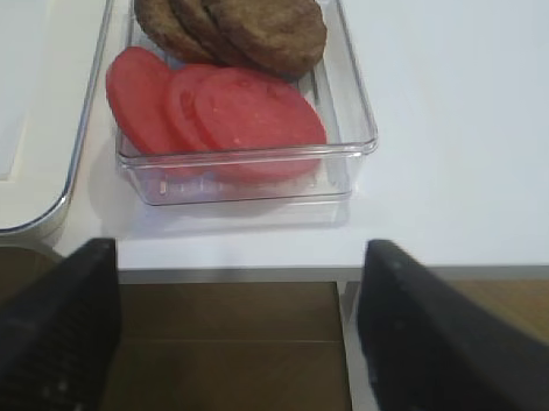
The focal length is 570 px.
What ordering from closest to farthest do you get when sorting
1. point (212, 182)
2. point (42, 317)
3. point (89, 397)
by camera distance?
point (42, 317)
point (89, 397)
point (212, 182)

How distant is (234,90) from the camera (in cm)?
33.1

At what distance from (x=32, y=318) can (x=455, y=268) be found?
0.264 m

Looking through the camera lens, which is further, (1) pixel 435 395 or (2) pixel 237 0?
(2) pixel 237 0

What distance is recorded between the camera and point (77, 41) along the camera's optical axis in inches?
15.46

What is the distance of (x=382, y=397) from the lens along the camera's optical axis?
0.111 metres

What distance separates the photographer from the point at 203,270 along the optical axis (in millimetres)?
305

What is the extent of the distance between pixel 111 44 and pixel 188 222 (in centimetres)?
15.9

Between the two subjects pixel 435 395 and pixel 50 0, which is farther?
pixel 50 0

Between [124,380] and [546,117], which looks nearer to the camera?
[546,117]

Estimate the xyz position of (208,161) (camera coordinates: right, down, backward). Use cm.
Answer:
(-3.3, -2.2, -28.2)

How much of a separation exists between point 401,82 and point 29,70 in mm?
252

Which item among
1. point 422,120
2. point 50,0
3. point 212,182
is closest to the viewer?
point 212,182

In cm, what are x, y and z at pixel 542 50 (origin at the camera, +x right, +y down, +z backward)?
(18.6, -10.8, -40.4)

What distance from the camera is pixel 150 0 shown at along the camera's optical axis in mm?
340

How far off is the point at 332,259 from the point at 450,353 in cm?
23.1

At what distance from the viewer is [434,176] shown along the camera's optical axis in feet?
1.120

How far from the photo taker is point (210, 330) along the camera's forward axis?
44.99 inches

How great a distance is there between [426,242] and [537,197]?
0.075m

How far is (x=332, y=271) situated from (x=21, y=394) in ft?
0.805

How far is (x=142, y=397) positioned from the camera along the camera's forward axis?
1077mm

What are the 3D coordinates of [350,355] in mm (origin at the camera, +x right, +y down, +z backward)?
(144, 286, -1128)

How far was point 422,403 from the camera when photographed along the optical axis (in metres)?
0.091
